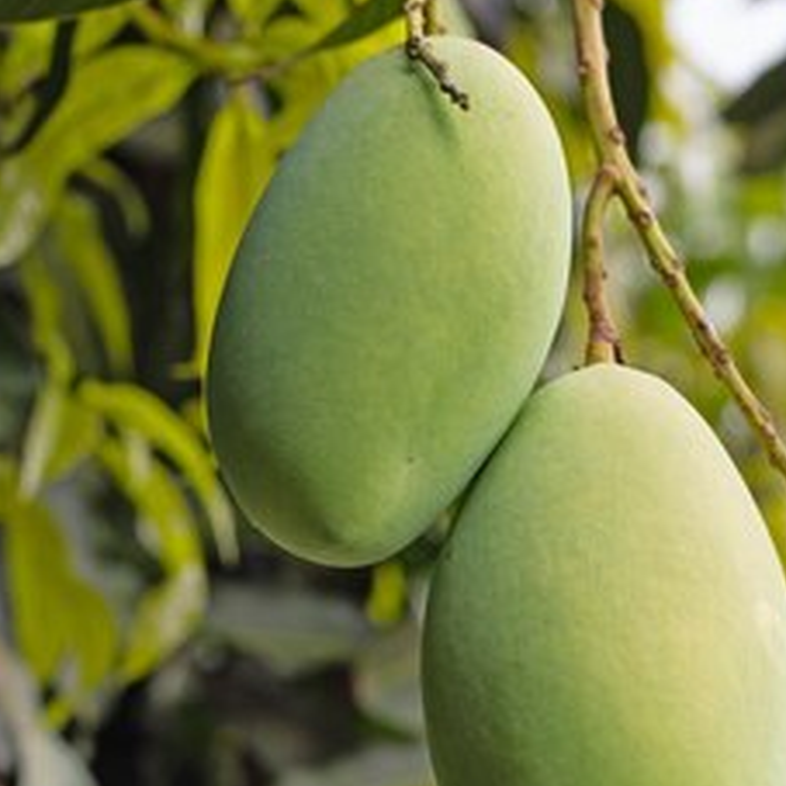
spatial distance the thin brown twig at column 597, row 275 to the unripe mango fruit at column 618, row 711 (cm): 10.2
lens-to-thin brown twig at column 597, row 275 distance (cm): 71.5
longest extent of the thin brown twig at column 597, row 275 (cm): 3.7
